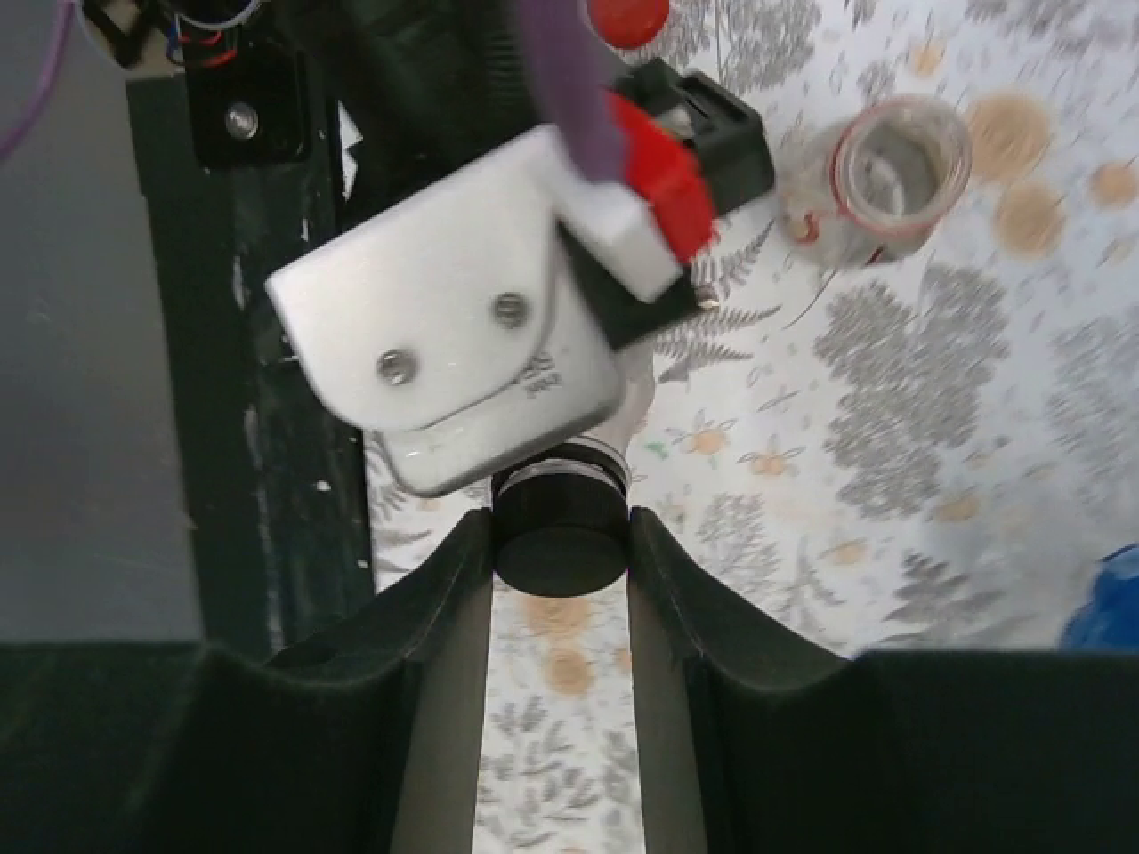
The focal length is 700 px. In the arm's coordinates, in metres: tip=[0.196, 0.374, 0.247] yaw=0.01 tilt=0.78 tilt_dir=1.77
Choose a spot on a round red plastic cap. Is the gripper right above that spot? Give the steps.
Round red plastic cap: at (627, 25)
Spot straight below the gripper: (647, 424)
Gap right in the image ~ -0.011 m
Gap up in the image ~ 0.197 m
Image right, in the arm's axes = (cos(yaw), sin(yaw)) = (cos(0.01), sin(0.01)) = (1.000, 0.010)
Image up, in the arm's axes = (-sin(yaw), cos(yaw)) = (-0.010, 1.000)
Move = gap right * image right + gap up * image up = -0.011 * (1.000, 0.010) + 0.197 * (-0.010, 1.000) = (-0.013, 0.197) m
Target = tip + move = (0.196, 0.374) + (-0.013, 0.197) = (0.183, 0.571) m
Distance to move = sqrt((-0.013)**2 + 0.197**2) = 0.197 m
Lined up (within 0.02 m)? 0.197 >= 0.02, so no
